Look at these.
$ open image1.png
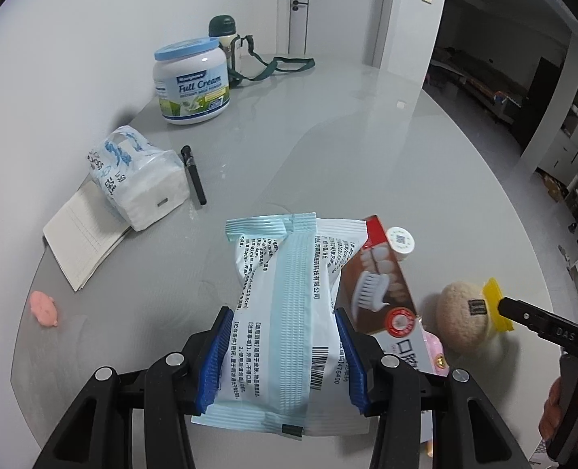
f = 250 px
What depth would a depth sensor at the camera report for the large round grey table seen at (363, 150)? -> approximately 0.391 metres
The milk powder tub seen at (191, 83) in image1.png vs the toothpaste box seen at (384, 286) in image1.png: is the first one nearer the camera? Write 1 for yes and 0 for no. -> 0
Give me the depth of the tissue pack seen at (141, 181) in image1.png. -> approximately 0.233 metres
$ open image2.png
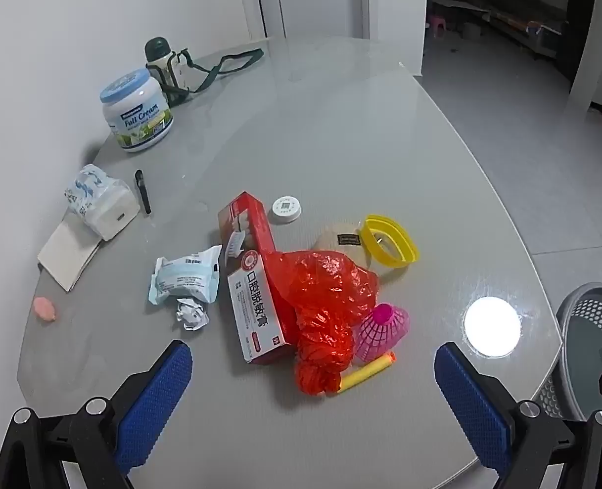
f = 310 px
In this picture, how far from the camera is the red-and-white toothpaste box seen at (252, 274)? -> approximately 0.320 metres
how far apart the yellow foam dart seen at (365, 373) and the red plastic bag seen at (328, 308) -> approximately 0.087 metres
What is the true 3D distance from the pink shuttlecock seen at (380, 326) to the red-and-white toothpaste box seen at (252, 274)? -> approximately 0.144 metres
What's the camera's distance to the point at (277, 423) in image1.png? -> approximately 0.075 metres
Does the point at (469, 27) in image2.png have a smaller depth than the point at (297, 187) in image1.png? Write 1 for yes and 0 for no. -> 0
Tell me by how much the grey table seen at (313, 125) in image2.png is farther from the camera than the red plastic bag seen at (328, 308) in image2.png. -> approximately 0.299 metres
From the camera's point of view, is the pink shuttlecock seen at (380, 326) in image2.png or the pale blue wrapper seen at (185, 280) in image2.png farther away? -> the pale blue wrapper
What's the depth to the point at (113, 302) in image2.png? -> approximately 0.379 metres
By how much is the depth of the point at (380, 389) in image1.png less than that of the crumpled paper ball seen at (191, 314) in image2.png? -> 0.268 metres
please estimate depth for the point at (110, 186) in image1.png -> approximately 0.222 metres
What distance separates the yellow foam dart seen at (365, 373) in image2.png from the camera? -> approximately 0.279 metres
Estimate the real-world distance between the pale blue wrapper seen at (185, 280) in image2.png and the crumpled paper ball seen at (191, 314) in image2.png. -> approximately 0.040 metres
